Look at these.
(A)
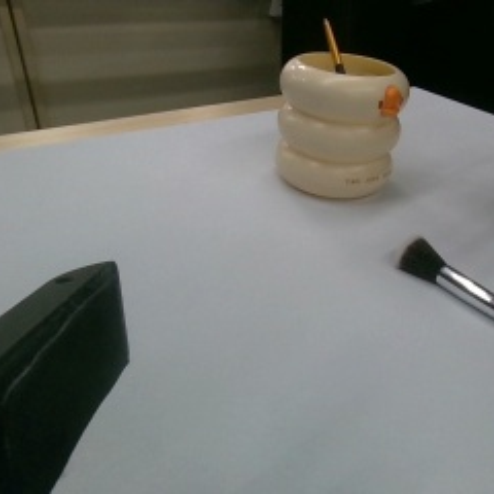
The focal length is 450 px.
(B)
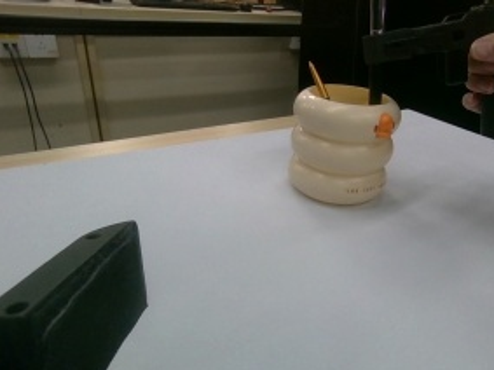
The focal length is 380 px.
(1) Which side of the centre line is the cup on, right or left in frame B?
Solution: right
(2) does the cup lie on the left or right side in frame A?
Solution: right
